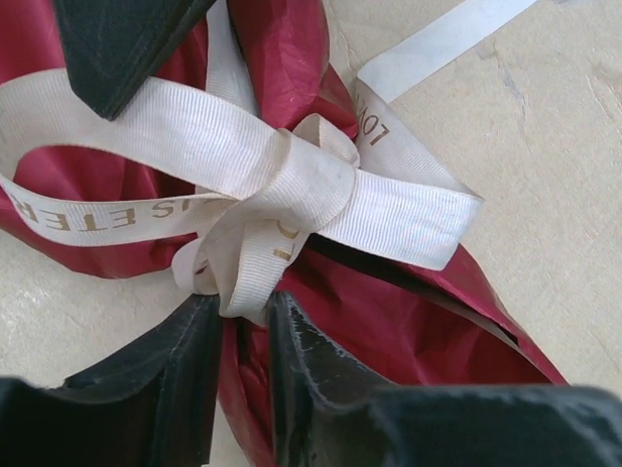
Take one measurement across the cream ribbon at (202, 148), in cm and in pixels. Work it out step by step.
Real span: about 13.3 cm
Edges: (29, 74), (450, 256)
Apparent span = sqrt((450 - 29)^2 + (256 - 74)^2) = 459 px
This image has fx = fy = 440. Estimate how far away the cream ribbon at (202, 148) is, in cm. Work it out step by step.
Depth = focal length * real span / apparent span = 440 * 13.3 / 459 = 12.7 cm
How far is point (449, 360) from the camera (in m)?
0.18
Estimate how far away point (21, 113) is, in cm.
12.5
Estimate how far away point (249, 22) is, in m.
0.17
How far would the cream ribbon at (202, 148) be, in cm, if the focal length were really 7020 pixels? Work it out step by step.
Depth = focal length * real span / apparent span = 7020 * 13.3 / 459 = 203.4 cm
